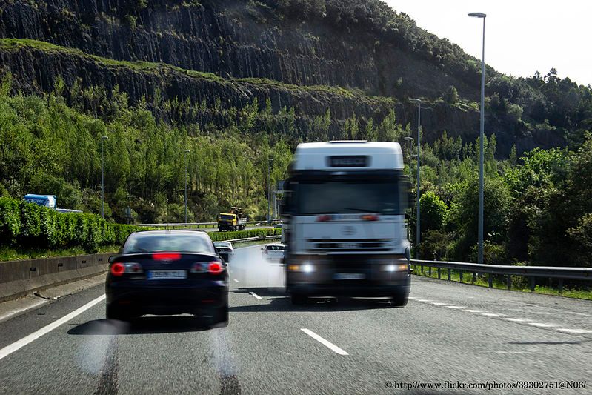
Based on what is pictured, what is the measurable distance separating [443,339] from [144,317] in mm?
5622

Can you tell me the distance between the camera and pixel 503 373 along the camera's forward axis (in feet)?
23.1

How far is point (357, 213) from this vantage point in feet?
45.2

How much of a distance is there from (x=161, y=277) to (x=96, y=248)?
25867 mm

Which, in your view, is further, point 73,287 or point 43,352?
point 73,287

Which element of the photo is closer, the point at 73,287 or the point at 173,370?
the point at 173,370

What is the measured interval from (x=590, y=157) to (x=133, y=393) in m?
40.1

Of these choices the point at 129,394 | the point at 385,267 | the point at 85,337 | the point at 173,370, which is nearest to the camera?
the point at 129,394

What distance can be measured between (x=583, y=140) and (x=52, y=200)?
49599 mm

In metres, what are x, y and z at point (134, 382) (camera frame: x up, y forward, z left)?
(-1.80, 6.64, 1.57)

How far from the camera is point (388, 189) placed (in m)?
14.0

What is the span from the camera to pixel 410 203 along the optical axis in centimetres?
1382

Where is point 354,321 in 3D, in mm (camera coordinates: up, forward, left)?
(-2182, 12039, -1032)

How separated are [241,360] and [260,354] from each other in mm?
472

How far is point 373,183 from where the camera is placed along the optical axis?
14008 millimetres

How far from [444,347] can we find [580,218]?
1176 inches

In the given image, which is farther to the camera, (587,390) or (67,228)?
(67,228)

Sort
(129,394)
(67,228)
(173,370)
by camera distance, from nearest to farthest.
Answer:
1. (129,394)
2. (173,370)
3. (67,228)

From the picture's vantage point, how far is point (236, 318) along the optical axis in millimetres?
12438

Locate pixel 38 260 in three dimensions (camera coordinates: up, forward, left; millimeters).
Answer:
(-1587, 17203, 6478)

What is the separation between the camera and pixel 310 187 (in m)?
14.0

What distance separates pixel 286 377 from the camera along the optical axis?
690 centimetres

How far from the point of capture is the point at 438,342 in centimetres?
941
